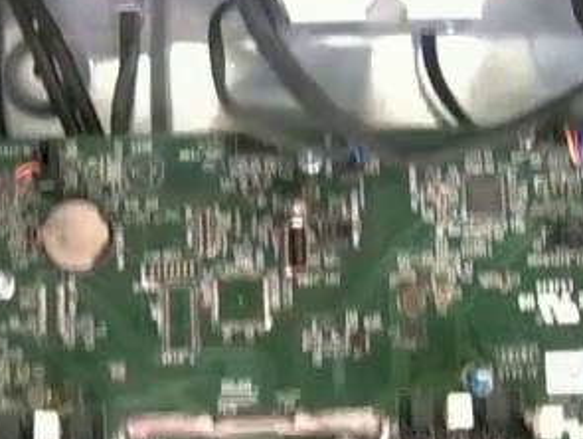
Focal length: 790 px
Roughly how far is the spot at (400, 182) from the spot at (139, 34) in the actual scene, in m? 0.096
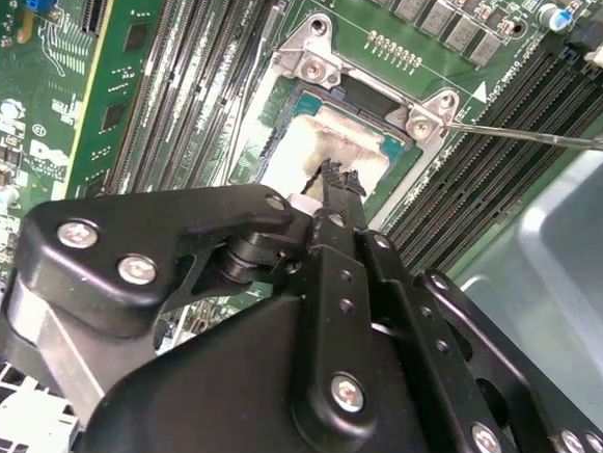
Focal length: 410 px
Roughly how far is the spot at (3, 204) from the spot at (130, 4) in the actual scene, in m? 0.126
